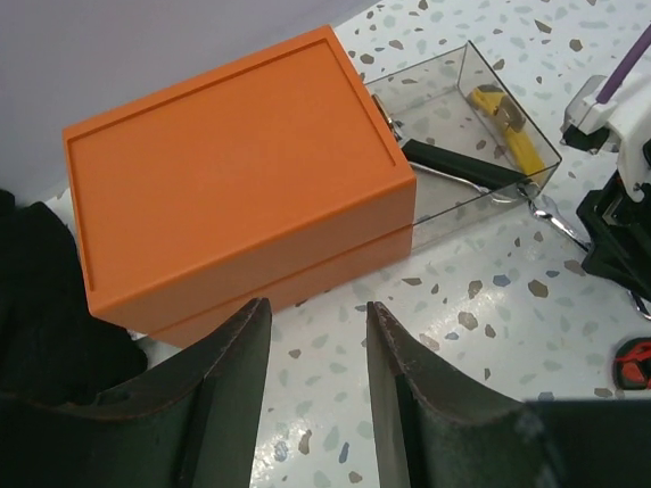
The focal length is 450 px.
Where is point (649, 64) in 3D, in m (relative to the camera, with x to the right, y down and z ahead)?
(0.357, -0.198, 0.468)

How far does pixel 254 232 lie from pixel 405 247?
0.500 ft

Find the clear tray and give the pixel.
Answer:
(430, 74)

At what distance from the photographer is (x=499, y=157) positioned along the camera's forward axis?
1.477 ft

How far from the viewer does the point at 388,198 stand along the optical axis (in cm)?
29.9

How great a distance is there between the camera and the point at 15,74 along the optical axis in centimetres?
42.5

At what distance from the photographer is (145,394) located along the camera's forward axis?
2.92 inches

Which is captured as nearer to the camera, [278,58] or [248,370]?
[248,370]

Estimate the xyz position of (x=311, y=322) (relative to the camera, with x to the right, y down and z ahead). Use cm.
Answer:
(-1.3, 7.3, 41.5)

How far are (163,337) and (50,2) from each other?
0.31 meters

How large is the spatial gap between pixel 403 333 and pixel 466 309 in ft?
1.01

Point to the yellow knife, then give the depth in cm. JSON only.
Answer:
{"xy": [503, 125], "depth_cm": 43.0}

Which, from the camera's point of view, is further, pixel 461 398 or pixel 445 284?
pixel 445 284

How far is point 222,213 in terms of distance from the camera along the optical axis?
304 mm

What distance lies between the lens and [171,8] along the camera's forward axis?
0.45 m

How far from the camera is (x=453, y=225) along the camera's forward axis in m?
0.42

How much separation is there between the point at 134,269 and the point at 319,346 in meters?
0.18

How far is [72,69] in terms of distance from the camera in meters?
0.45

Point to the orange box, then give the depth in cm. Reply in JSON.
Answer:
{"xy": [232, 175], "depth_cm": 31.5}

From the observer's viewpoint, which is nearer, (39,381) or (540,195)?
(39,381)
